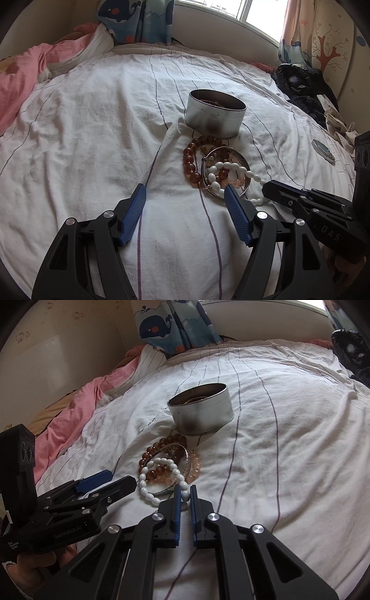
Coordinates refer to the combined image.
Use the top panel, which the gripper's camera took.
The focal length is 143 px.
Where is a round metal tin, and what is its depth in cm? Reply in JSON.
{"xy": [215, 113], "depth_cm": 18.9}
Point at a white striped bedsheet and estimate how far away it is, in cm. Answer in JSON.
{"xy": [92, 129], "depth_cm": 15.1}
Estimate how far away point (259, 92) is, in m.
0.577
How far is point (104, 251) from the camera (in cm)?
4.4
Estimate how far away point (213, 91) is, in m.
0.257
